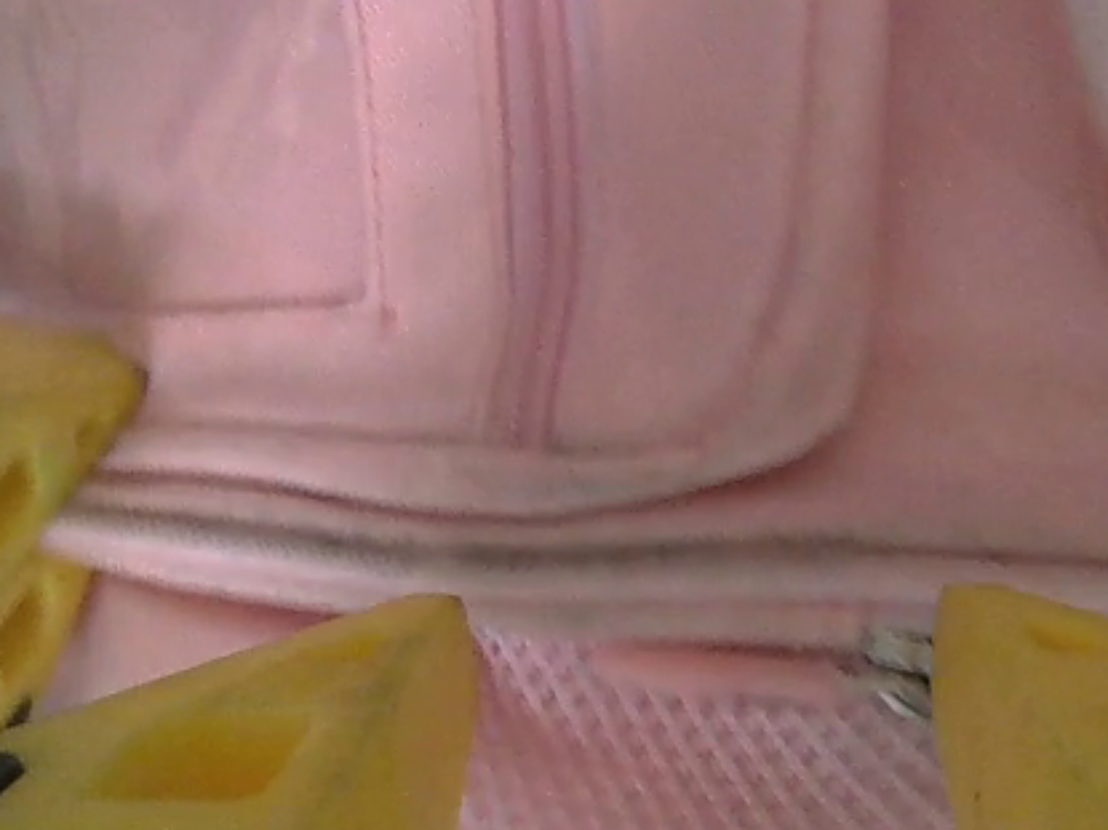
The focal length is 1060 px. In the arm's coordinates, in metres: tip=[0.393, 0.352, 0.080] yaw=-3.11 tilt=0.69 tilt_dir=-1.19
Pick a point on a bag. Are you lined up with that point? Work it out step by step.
Bag: pixel (703, 145)
Going straight down, the gripper lands at: (743, 620)
Offset right in the image ≈ -0.002 m
Offset up in the image ≈ 0.051 m
Image right, in the arm's axes = (cos(yaw), sin(yaw)) = (cos(-3.11), sin(-3.11)) = (-1.000, -0.032)
Image up, in the arm's axes = (-sin(yaw), cos(yaw)) = (0.032, -1.000)
Move = offset right · image right + offset up · image up = -0.002 · (-1.000, -0.032) + 0.051 · (0.032, -1.000) = (0.004, -0.051) m
Target = tip + move = (0.393, 0.352) + (0.004, -0.051) = (0.397, 0.301) m
Distance to move = √(0.004² + (-0.051)²) = 0.051 m
Lined up (within 0.02 m)? 0.051 ≥ 0.02, so no
